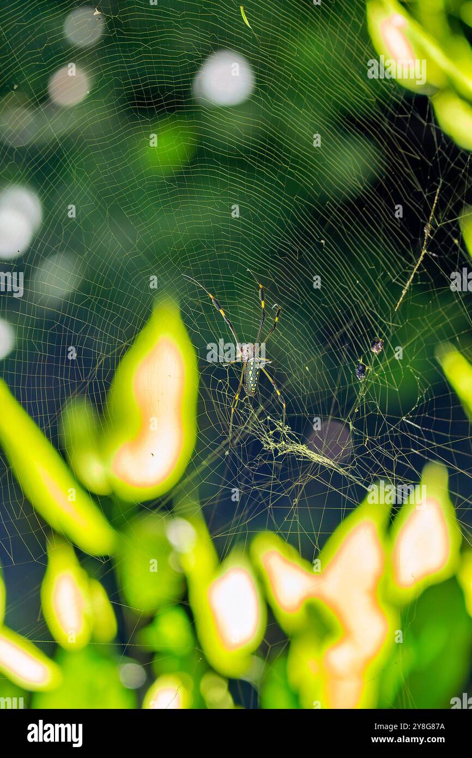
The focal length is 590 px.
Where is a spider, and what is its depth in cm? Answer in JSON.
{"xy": [248, 353], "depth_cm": 30.9}
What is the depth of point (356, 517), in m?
0.31
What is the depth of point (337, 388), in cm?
31.4
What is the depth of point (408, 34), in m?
0.31
